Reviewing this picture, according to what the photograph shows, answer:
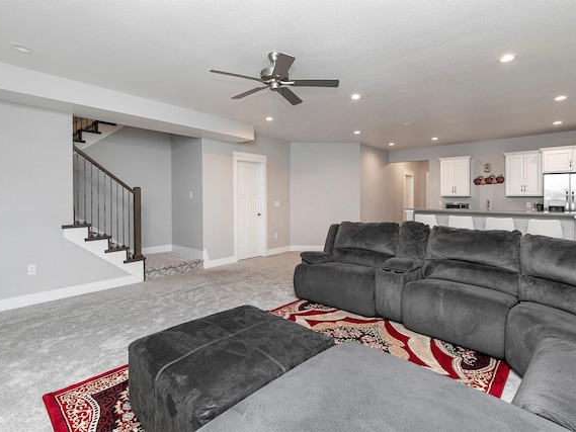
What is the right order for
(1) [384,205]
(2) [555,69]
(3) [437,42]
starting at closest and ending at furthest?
1. (3) [437,42]
2. (2) [555,69]
3. (1) [384,205]

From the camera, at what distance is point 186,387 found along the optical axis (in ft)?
4.53

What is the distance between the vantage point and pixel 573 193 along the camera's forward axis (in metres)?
5.79

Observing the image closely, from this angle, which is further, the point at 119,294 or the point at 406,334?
the point at 119,294

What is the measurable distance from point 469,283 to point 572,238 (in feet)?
7.98

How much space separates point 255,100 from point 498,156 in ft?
19.7

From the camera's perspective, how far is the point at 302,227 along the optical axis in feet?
25.2

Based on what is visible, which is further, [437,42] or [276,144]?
[276,144]

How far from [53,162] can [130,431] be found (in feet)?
12.2

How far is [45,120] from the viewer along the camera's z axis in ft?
13.2

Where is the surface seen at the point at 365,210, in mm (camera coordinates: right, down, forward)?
(1999, -130, 7869)

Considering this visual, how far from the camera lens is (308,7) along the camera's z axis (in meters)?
2.29

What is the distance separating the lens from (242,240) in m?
6.64

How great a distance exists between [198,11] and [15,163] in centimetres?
312

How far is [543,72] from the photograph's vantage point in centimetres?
340

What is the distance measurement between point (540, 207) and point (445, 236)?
187 inches

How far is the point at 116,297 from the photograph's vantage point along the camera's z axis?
4.12 meters

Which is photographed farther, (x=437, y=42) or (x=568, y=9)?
(x=437, y=42)

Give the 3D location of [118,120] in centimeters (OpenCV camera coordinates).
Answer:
(-247, -139, 459)

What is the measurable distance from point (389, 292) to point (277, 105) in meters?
3.10

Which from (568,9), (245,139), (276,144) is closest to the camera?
(568,9)

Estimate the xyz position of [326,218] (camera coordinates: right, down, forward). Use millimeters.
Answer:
(962, 49, 7659)

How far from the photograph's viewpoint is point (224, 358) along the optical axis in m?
1.58
